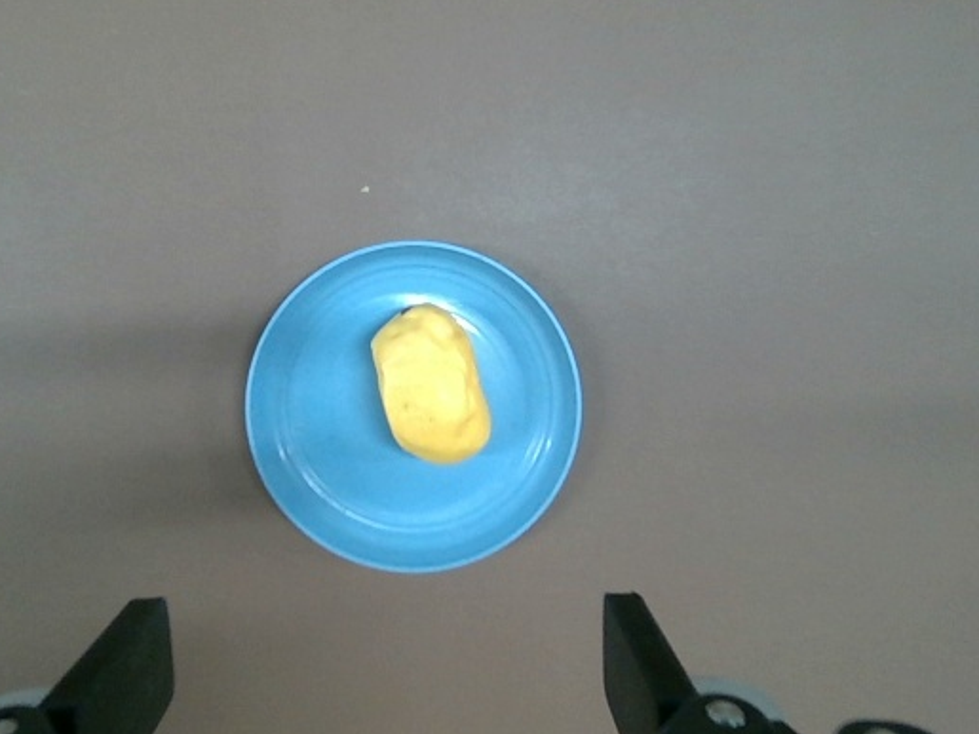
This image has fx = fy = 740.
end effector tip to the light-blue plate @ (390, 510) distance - 11.6 inches
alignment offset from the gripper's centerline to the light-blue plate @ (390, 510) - left: 0.6 inches, then down: 3.1 inches
